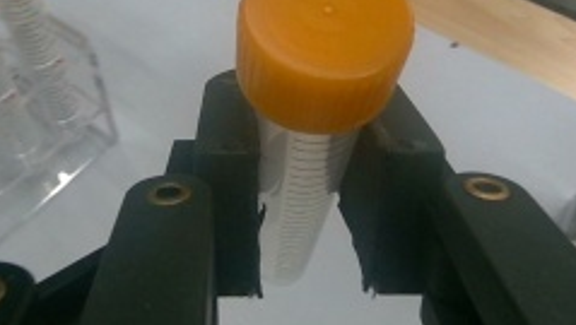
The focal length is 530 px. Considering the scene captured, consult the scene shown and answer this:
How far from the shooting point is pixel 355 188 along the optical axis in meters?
0.088

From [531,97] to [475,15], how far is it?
9.7cm

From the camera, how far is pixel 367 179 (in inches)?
3.28

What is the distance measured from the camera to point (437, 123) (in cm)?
29.7

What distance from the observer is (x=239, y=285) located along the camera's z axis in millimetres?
82

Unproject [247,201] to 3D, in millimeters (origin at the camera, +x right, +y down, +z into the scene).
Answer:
(-6, 6, 78)

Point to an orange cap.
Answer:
(316, 128)

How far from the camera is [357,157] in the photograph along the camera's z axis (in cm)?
8.6

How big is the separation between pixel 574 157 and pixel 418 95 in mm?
89

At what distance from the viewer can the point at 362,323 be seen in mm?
234

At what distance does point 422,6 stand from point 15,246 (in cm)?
31.0

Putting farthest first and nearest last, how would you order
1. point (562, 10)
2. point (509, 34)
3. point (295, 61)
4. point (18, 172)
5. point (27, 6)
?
point (562, 10)
point (509, 34)
point (18, 172)
point (27, 6)
point (295, 61)

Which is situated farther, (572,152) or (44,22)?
(572,152)

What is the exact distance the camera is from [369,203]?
8.3cm

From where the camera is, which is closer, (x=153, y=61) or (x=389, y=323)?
(x=389, y=323)

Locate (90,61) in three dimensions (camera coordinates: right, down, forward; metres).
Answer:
(-0.086, -0.044, 0.221)

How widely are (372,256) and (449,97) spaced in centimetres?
24.4

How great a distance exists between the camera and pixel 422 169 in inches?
3.06
